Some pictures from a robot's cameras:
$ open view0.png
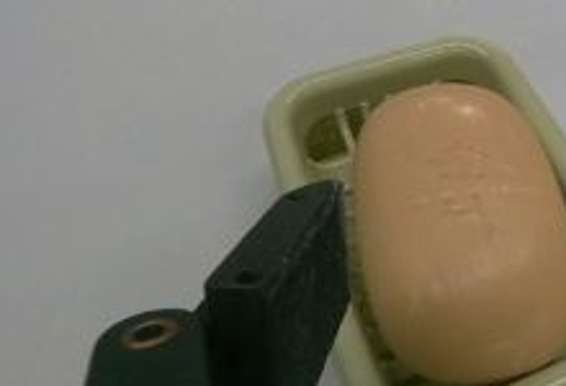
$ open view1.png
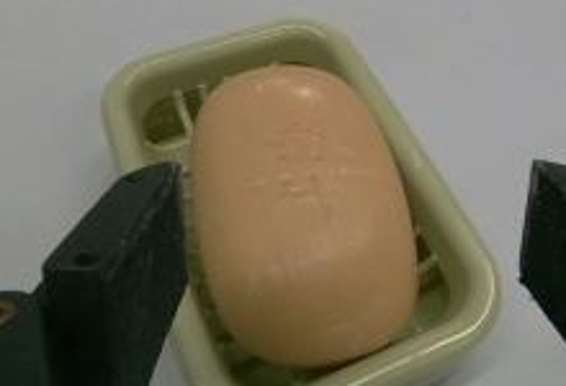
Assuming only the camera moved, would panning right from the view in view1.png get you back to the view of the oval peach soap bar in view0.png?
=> no
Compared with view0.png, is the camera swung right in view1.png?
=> yes
